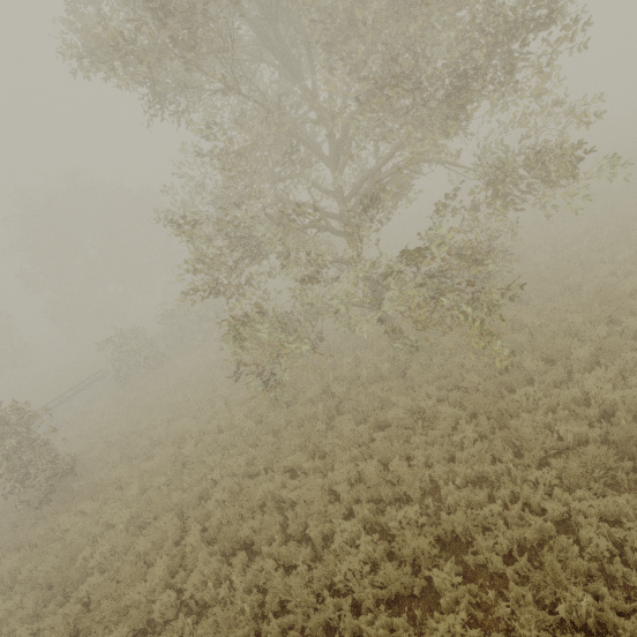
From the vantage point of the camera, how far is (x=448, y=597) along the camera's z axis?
5416 millimetres

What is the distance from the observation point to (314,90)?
34.7 feet

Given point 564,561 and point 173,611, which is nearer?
point 564,561

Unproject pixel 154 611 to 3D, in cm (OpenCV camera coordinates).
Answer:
(-318, 567, 692)

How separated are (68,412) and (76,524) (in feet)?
33.9

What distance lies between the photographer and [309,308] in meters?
11.4

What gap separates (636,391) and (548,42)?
6.90 metres

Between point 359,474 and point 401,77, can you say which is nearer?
point 401,77

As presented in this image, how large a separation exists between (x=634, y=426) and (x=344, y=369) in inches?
302

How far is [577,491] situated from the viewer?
608cm

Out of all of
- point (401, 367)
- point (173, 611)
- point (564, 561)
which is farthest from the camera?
point (401, 367)

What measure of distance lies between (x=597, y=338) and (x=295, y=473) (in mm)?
8551

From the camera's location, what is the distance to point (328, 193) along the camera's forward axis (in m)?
11.3

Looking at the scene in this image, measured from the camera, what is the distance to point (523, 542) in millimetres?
5897

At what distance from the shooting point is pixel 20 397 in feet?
90.6

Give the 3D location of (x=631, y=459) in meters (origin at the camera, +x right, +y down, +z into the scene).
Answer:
(5.71, 2.59, 6.57)

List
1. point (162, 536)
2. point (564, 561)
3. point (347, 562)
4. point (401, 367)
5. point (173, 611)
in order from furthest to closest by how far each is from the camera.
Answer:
point (401, 367)
point (162, 536)
point (173, 611)
point (347, 562)
point (564, 561)

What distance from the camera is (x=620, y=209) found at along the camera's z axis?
55.2 feet

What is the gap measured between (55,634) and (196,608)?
2.92 m

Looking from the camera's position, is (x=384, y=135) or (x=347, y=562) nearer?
(x=347, y=562)

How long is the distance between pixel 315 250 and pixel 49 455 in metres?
11.7

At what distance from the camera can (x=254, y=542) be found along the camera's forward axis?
8.08 metres
